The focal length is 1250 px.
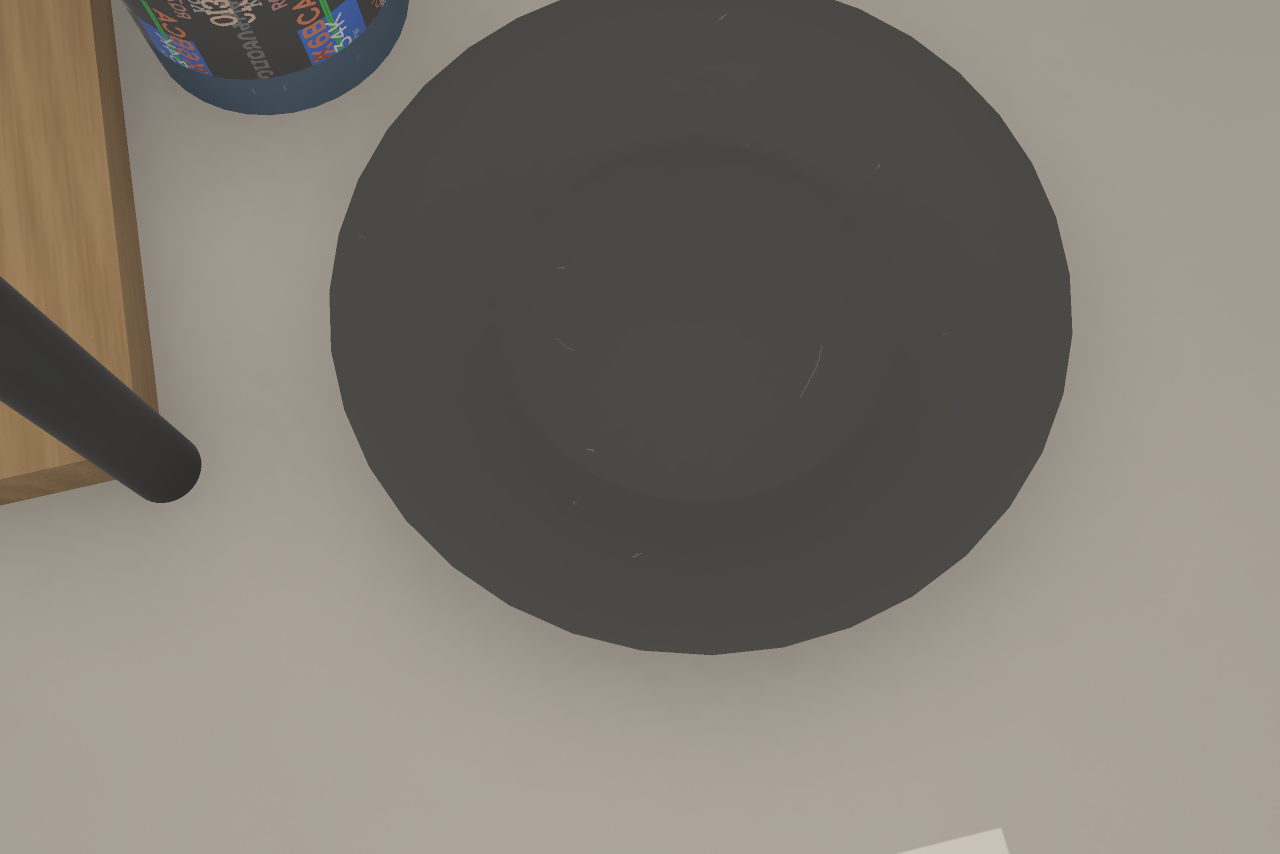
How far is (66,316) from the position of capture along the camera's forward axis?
0.272 m

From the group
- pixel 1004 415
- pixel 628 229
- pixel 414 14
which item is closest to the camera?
pixel 1004 415

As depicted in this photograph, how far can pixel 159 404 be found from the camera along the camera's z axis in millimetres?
281

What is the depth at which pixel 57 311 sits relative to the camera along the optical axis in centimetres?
27.3

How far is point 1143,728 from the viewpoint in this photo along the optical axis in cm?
25.5

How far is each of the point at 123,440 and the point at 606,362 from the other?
10.1 centimetres

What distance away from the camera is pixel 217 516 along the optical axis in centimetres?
27.3

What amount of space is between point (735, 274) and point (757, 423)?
3.6cm

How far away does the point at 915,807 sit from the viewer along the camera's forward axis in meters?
0.251

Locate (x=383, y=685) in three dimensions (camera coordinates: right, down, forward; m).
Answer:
(-0.053, 0.054, 0.261)

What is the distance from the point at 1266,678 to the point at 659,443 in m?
0.135

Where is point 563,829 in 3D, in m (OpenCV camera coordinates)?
(-0.015, 0.081, 0.251)

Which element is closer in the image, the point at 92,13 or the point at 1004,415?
the point at 1004,415

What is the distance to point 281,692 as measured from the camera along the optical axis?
0.854 feet

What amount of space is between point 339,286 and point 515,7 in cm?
9.4

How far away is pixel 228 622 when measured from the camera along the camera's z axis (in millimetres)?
265

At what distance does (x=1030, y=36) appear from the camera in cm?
30.9

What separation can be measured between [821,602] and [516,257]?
10.6 centimetres

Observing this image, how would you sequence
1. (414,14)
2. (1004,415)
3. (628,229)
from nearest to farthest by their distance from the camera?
(1004,415) → (628,229) → (414,14)

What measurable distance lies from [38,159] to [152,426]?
0.081 m

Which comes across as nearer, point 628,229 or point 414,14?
point 628,229

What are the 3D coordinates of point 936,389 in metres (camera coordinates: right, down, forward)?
(0.064, -0.008, 0.270)

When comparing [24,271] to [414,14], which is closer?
[24,271]
